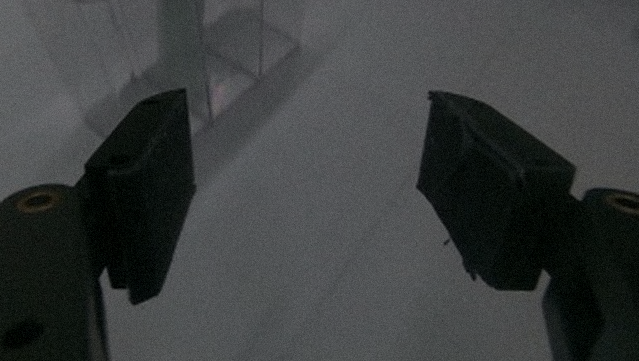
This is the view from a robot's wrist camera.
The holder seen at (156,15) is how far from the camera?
157 mm
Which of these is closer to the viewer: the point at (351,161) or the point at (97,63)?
the point at (97,63)
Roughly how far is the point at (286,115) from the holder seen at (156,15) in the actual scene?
101 mm
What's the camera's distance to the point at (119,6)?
142 mm
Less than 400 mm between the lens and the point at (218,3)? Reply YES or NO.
YES
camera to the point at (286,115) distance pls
245 mm
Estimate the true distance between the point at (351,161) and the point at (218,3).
102 mm
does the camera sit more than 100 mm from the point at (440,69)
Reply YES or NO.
YES
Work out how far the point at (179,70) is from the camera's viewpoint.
192 mm
